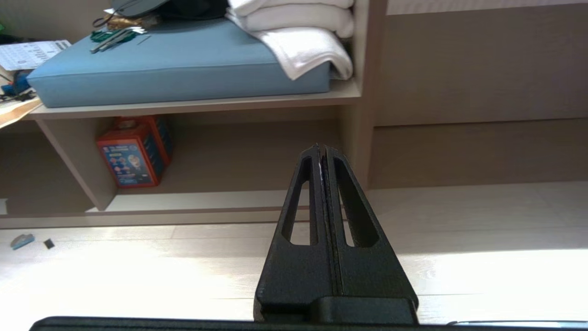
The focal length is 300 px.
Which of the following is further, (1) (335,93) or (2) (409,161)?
(2) (409,161)

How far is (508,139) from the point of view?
3.907 ft

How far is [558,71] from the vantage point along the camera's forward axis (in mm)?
1152

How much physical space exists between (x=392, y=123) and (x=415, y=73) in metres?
0.229

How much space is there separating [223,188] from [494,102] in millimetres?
1151

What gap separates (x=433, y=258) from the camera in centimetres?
82.4

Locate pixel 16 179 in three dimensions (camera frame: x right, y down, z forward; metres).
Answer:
(-1.024, 0.046, 1.075)

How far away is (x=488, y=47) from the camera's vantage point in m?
1.102

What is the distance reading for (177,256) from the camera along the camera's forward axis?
875 mm

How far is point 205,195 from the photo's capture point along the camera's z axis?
0.961 m

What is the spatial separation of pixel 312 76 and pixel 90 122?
67.6 centimetres

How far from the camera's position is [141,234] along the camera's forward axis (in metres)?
0.942

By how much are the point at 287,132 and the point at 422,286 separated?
72.4 centimetres

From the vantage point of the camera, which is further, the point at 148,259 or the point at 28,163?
the point at 28,163

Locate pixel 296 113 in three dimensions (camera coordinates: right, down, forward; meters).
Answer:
(0.002, -0.224, 1.244)

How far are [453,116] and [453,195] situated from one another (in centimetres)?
45.0

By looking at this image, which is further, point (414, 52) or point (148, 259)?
point (414, 52)

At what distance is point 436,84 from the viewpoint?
3.925 ft

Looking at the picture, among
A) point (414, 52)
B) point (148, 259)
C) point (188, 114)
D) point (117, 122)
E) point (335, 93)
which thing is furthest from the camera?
point (188, 114)

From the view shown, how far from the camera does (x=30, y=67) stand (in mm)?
893

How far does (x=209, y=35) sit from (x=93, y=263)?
73.8 cm

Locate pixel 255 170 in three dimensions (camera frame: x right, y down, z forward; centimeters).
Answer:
(-14.1, 1.1, 103.5)

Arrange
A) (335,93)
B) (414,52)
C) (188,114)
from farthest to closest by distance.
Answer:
(188,114)
(414,52)
(335,93)
